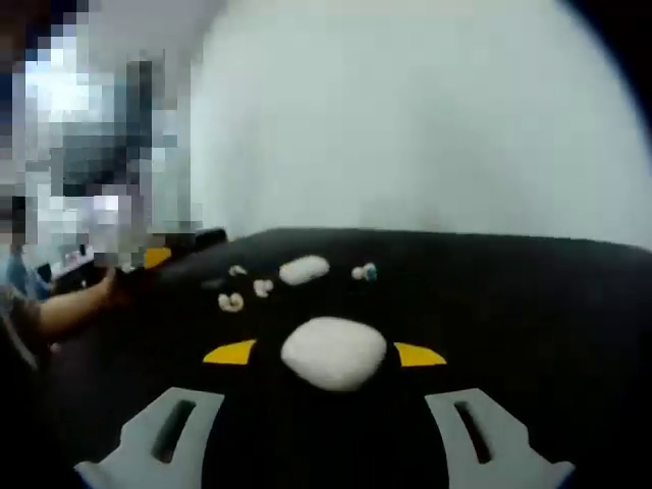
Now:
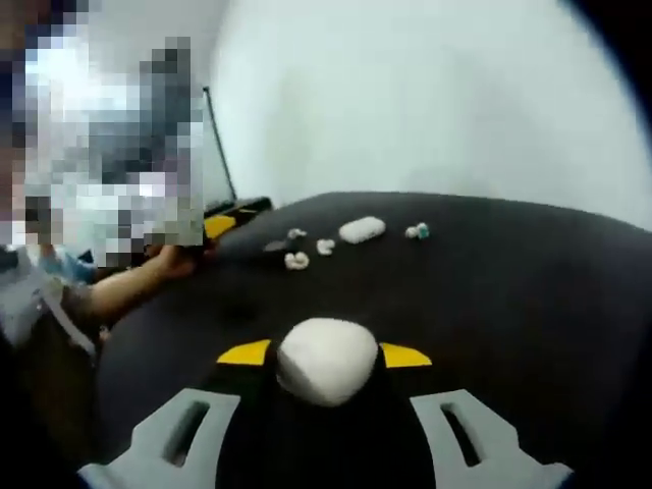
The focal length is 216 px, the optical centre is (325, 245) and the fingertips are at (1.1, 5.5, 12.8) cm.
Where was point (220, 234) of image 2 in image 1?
[157, 267]
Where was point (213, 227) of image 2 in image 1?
[151, 258]
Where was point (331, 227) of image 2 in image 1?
[271, 266]
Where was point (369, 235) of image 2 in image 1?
[310, 277]
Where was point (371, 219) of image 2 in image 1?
[314, 258]
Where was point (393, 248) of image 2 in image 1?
[337, 290]
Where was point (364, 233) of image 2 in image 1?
[304, 274]
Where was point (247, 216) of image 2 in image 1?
[182, 250]
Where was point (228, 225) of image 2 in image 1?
[165, 258]
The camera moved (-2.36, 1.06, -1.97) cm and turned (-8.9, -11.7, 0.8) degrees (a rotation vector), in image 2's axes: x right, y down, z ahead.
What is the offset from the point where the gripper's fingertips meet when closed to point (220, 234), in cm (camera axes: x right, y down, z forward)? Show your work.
In image 1: (157, 267)
Lens distortion: too large to triangulate
Estimated depth ≈ 27.8 cm
Right of the camera ≈ -14.8 cm
Down from the camera ≈ -1.5 cm
Offset = (right, down, depth) - fingertips = (-14.8, -1.5, 27.8) - (1.1, 5.5, 12.8) = (-15.9, -7.0, 15.0) cm
Between the fingers? no
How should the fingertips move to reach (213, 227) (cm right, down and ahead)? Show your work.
In image 1: (151, 258)
Lens distortion: too large to triangulate
Estimated depth ≈ 27.4 cm
Right of the camera ≈ -15.8 cm
Down from the camera ≈ -2.5 cm
Offset = (right, down, depth) - fingertips = (-15.8, -2.5, 27.4) - (1.1, 5.5, 12.8) = (-16.9, -8.0, 14.6) cm
Between the fingers? no
